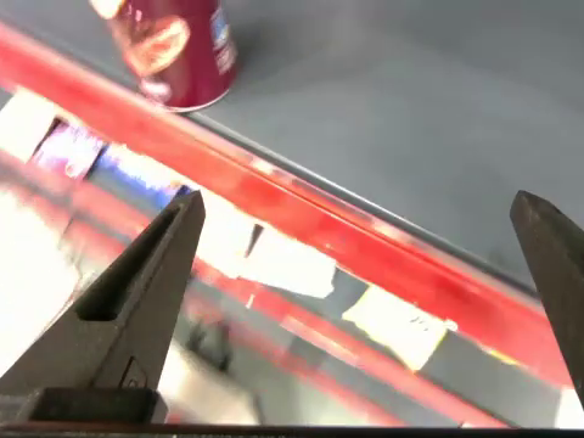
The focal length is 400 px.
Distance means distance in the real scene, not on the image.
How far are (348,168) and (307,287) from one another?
413 mm

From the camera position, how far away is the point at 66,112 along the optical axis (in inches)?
11.51

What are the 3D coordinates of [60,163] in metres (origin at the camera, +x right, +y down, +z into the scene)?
(-0.407, -0.098, 0.750)

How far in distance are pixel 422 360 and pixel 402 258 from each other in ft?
1.427

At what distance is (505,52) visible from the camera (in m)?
0.285

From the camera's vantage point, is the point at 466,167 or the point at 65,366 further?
the point at 466,167

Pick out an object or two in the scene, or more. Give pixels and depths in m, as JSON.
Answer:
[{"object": "maroon can", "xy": [174, 49], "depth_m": 0.220}, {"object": "red shelf lip", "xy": [338, 231], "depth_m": 0.229}]

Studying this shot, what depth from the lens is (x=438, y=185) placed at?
0.769 ft

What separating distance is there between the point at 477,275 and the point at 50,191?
79.9cm

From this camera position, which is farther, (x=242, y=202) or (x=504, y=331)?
(x=242, y=202)

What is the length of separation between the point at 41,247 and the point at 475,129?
0.820 metres

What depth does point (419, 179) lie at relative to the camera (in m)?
0.237

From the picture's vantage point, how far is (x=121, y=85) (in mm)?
276

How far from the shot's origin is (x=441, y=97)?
0.267 meters

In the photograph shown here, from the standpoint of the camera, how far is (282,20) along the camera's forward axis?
30.6cm

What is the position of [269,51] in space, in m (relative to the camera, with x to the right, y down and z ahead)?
(-0.015, -0.120, 0.290)

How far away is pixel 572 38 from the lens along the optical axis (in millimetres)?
291

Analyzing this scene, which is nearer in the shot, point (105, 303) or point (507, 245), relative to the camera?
point (105, 303)
